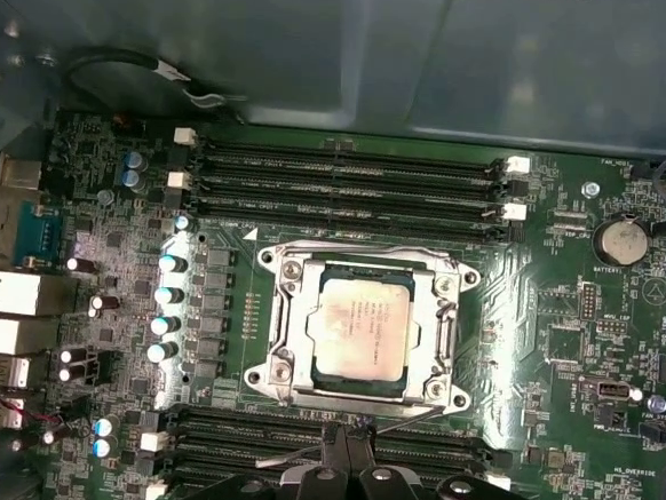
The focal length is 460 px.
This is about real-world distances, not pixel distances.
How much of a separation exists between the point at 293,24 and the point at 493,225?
0.409 feet

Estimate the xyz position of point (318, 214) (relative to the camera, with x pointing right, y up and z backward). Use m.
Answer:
(-0.007, 0.016, -0.213)

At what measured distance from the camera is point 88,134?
0.22 meters

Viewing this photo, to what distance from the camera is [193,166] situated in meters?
0.21

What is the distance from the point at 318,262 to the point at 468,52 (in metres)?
0.10

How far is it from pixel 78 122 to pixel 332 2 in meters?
0.16

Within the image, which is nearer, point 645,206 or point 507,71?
point 507,71

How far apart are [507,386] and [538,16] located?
15.2 centimetres

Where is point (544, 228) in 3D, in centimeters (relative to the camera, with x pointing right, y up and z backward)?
(9.9, 1.0, -21.5)

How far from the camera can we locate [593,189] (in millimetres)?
216

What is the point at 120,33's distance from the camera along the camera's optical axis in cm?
15.6

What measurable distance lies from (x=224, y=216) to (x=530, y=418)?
16.9cm

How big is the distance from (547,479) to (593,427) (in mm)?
32

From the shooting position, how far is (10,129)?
166 mm

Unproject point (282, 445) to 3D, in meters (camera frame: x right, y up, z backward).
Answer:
(-0.023, -0.089, -0.202)

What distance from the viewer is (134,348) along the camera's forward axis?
21.0 centimetres

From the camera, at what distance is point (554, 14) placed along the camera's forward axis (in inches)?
4.92

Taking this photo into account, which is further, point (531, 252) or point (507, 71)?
point (531, 252)

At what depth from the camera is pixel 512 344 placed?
209 mm

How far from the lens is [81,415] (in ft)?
0.67
